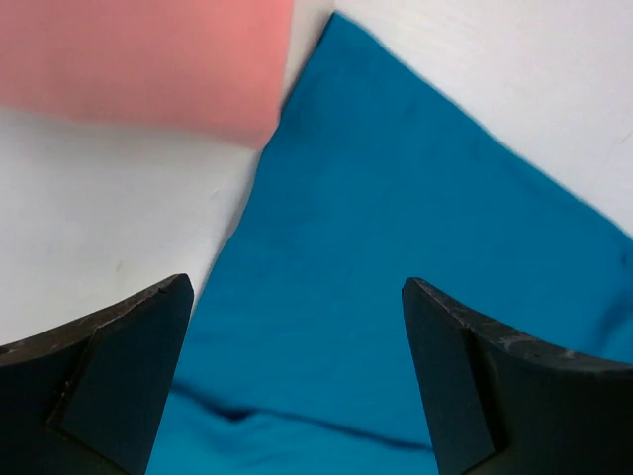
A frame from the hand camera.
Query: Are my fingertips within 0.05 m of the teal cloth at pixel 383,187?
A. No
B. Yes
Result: A
